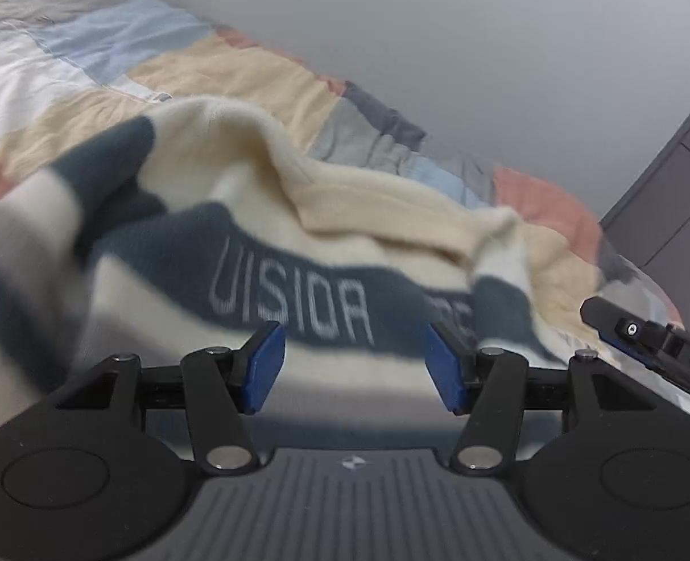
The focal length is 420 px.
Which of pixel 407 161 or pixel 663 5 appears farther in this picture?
pixel 663 5

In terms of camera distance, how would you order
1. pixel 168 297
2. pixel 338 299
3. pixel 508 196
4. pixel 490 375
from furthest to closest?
pixel 508 196 > pixel 338 299 > pixel 168 297 > pixel 490 375

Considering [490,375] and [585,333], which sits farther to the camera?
[585,333]

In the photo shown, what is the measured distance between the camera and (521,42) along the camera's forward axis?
1.28 m

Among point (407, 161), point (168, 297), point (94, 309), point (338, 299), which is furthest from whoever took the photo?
point (407, 161)

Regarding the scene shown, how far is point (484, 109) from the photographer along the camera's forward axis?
1.48 metres

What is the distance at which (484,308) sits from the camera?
1.249 ft

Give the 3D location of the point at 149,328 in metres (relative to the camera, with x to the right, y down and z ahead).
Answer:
(-0.111, 0.030, 0.225)

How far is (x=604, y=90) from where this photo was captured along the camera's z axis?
1331mm

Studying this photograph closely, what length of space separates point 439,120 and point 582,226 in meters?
1.05

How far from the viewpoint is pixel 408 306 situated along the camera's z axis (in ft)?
1.15

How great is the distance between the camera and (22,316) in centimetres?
17.1

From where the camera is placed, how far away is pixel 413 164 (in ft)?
1.88

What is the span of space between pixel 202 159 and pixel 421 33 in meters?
1.33

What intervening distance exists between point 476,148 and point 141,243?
1.58 metres

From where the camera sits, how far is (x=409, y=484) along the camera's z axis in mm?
58

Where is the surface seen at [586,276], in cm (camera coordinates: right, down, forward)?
(36.9, 0.3, 58.1)

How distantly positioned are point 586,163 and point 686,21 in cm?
80.6

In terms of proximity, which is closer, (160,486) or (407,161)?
(160,486)

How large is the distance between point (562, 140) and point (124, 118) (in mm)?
1644

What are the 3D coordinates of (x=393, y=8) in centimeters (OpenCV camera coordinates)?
(16.8, -95.1, 127.7)

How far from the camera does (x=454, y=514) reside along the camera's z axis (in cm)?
5.2

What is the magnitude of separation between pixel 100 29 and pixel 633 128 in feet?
6.10
